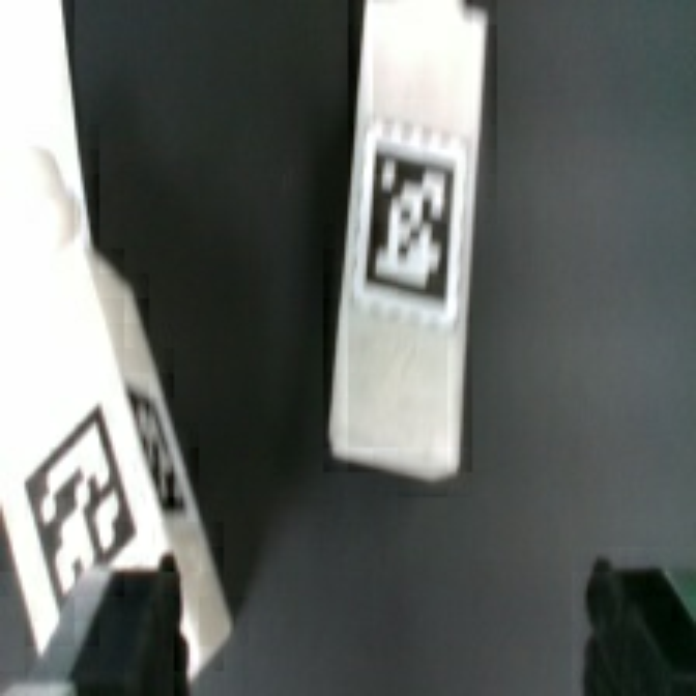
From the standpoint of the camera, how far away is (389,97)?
0.121 meters

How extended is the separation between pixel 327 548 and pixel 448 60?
0.264 feet

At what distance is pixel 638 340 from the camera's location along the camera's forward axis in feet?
0.482

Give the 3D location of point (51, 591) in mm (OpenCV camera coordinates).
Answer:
(-66, 31, 107)

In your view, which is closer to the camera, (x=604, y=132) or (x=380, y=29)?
(x=380, y=29)

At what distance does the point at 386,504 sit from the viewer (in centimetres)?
14.0

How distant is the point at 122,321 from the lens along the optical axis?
0.420 ft

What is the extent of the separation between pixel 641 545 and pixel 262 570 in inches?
4.24

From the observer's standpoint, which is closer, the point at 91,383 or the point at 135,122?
the point at 91,383

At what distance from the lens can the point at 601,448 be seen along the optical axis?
5.64 inches

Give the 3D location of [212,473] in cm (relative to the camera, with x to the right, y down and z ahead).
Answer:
(-4.0, 2.1, 14.0)

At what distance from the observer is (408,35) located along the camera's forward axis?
12.3 centimetres

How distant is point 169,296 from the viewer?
0.145 m

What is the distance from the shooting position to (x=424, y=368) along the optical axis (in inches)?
4.51

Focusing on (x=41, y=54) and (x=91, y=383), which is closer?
(x=91, y=383)

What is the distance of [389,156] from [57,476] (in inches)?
3.41

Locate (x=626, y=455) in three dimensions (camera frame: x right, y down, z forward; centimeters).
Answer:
(7.9, 1.8, 14.3)

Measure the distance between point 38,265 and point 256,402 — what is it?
5.7 centimetres

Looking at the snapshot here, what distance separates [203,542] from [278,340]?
38 mm

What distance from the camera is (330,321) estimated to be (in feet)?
0.478
